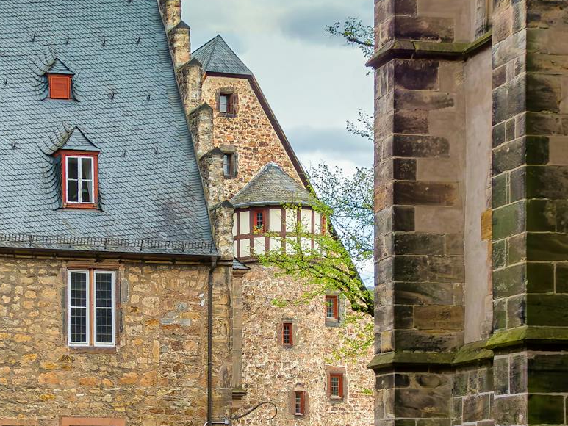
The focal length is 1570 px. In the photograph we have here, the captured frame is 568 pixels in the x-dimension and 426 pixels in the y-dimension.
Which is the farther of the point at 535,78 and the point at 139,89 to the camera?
the point at 139,89

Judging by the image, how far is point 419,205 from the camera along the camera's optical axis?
18743 millimetres

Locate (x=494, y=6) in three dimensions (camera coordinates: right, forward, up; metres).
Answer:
(2.22, 16.88, 2.18)

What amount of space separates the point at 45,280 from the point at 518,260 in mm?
16065

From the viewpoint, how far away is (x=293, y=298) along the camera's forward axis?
47435mm

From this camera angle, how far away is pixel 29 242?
30.2 metres

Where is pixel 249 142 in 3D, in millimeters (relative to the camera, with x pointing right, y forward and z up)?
(-980, 44437, 1994)

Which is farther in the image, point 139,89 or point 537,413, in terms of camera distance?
point 139,89

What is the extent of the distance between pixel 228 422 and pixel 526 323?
1603 cm

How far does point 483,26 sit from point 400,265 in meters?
3.00

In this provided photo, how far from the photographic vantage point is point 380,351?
1900 cm

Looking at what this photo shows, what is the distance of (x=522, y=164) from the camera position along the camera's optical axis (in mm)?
15864

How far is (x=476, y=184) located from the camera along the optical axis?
60.9 ft

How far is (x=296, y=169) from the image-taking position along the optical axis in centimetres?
4516

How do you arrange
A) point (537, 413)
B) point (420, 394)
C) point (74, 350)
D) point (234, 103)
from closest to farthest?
point (537, 413)
point (420, 394)
point (74, 350)
point (234, 103)

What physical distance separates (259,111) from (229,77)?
135 cm

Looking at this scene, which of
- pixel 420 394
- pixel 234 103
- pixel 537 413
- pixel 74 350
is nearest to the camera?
pixel 537 413

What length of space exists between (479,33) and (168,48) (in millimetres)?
17319

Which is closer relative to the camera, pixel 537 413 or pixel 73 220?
pixel 537 413

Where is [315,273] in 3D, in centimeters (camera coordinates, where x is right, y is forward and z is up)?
(62, 3090, -119)

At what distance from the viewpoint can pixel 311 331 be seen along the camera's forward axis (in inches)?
1926

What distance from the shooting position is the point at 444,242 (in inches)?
739

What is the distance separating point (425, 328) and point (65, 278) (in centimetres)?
1330
